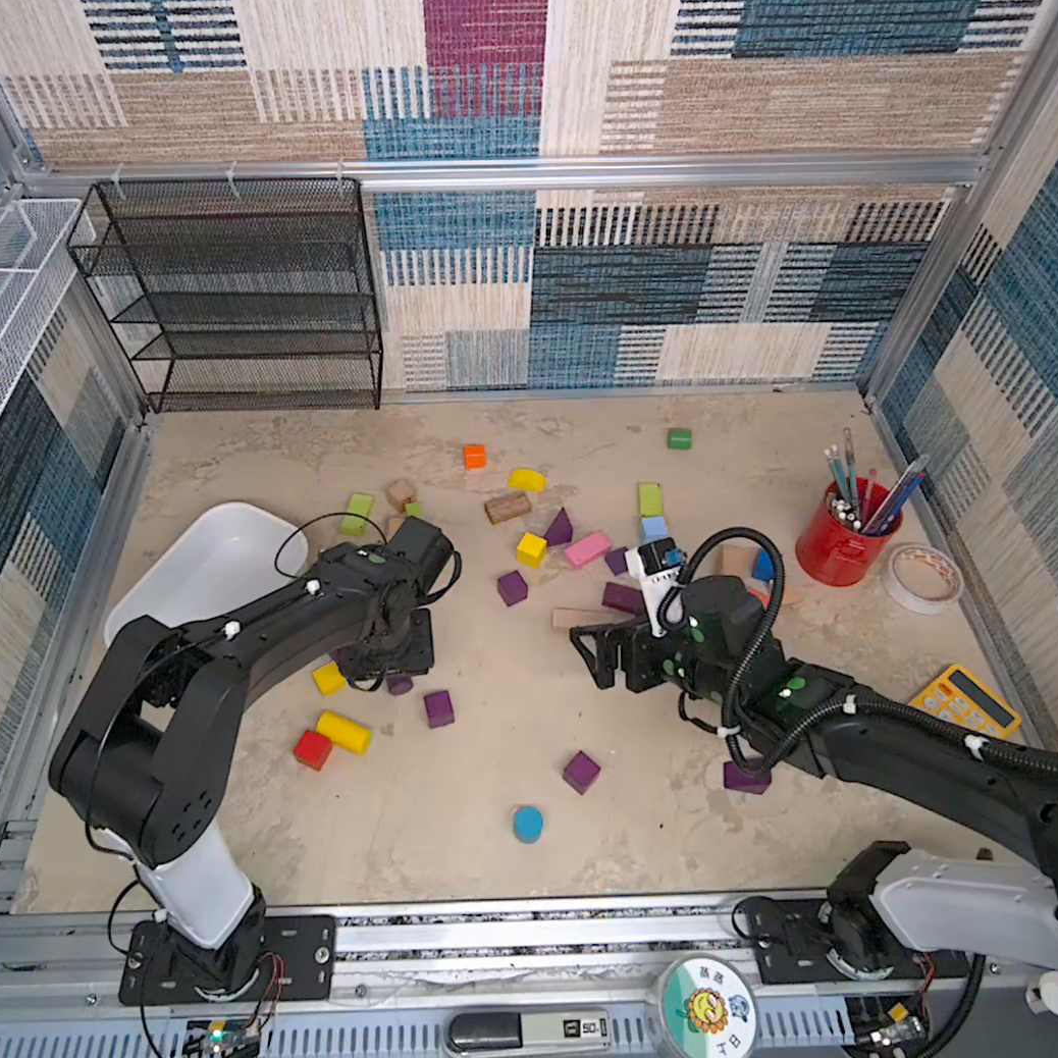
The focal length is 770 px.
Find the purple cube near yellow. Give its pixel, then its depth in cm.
(439, 711), 89.2 cm
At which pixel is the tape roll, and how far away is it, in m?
(920, 578), 1.017 m
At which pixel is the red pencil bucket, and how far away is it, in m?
(842, 545), 0.942 m
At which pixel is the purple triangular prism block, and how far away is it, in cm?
(562, 530), 104.4 cm
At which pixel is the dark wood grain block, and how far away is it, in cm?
(506, 506), 108.6 cm
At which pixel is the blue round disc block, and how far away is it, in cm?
(527, 823), 82.2 cm
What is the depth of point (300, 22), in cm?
83.0
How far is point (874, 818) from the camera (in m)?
0.832
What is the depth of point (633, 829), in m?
0.829
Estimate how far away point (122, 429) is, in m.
1.255
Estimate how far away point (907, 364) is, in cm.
118.6
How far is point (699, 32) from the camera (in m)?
0.845
